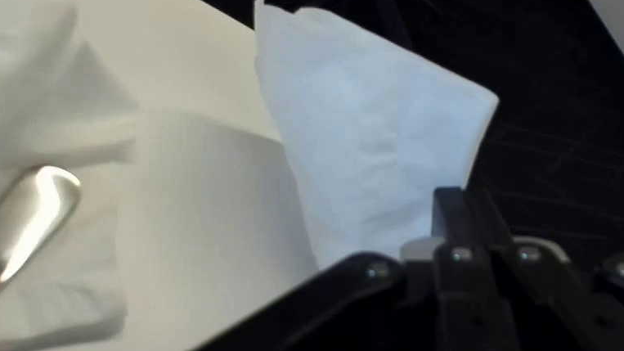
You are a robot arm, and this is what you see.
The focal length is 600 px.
does point column 511, row 200 sit closer to the lens than point column 332, row 282 does
(Y/N)
N
Need the closer of point column 462, row 55 and point column 263, row 126 to the camera.
Point column 263, row 126
As seen in the photo, which lies farther from the camera: point column 252, row 187 or point column 102, row 237?
Point column 252, row 187
I want to know how far point column 482, row 9 is from the camera. No need to be exact.
245 cm
Estimate the real-world distance between point column 462, row 55 and point column 102, row 237. No need to be exact.
209 cm
Distance, point column 252, row 187 to point column 263, row 126? No need to be exact.
3 cm
